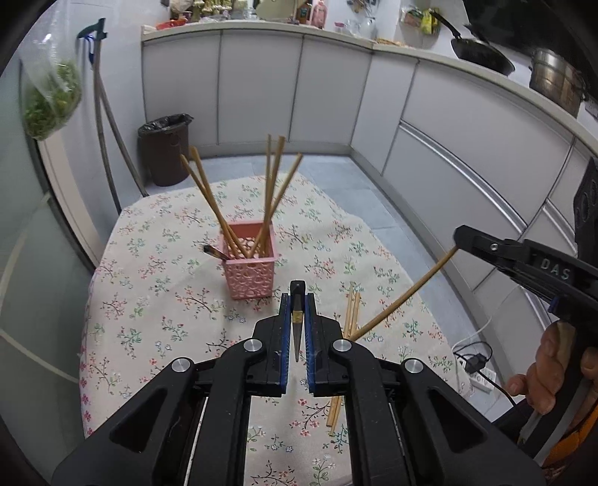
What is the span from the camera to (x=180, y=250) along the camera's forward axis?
0.396m

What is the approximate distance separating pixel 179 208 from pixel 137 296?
22.5cm

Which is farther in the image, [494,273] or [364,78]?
[364,78]

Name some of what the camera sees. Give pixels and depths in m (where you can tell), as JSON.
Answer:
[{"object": "floral tablecloth", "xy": [157, 261], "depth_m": 0.373}, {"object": "brown bin", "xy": [164, 149], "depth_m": 0.838}, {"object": "pink perforated holder", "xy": [249, 261], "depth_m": 0.287}, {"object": "dark chopstick", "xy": [297, 328]}]

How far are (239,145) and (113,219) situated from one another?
80.3 centimetres

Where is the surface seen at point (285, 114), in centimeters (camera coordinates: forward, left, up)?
(112.6, 7.5, 71.7)

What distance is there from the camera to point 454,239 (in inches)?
6.08

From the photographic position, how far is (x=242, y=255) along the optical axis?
341mm

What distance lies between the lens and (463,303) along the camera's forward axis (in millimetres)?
718

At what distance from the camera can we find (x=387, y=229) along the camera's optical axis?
959 millimetres

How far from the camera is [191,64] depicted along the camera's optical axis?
30.14 inches

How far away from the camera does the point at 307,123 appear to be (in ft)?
3.938

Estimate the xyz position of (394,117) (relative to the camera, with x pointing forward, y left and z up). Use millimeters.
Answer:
(927, -464, 617)

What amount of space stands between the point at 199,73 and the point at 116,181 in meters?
0.650

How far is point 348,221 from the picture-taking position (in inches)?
20.57

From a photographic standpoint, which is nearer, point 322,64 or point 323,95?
point 322,64

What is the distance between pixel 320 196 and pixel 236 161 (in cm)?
81.0

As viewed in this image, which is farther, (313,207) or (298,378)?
(313,207)
